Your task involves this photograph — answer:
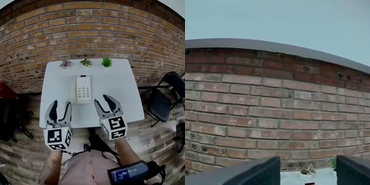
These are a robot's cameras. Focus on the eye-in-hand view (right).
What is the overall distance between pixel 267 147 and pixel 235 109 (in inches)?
10.27

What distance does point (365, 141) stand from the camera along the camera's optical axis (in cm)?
55.0

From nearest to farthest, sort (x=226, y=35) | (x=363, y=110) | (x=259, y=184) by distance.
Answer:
(x=259, y=184) → (x=226, y=35) → (x=363, y=110)

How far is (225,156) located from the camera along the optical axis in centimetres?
53.4

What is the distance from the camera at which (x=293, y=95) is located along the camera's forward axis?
24.22 inches

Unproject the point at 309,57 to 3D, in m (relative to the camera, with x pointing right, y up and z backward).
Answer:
(0.184, 0.214, -0.616)

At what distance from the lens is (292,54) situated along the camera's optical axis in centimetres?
62.0

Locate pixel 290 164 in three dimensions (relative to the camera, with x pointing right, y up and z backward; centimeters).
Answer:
(5.4, -39.6, -52.5)

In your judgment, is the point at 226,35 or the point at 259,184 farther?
the point at 226,35

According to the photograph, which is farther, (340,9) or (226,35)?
(340,9)

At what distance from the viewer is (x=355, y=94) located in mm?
627

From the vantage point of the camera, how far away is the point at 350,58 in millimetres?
530

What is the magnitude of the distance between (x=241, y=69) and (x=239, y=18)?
28.4cm

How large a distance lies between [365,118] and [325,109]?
1.124 feet

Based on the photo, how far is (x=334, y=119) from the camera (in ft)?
1.921

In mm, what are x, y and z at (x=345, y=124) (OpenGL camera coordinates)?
(423, -200, -579)

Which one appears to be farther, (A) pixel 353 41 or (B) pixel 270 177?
(A) pixel 353 41

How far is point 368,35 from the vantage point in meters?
0.588

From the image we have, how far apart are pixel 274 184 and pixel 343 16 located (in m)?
0.947

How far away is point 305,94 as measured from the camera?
0.618m

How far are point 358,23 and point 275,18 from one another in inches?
24.34

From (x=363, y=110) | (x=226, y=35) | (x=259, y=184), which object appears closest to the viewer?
(x=259, y=184)

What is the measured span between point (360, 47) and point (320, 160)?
2.532ft
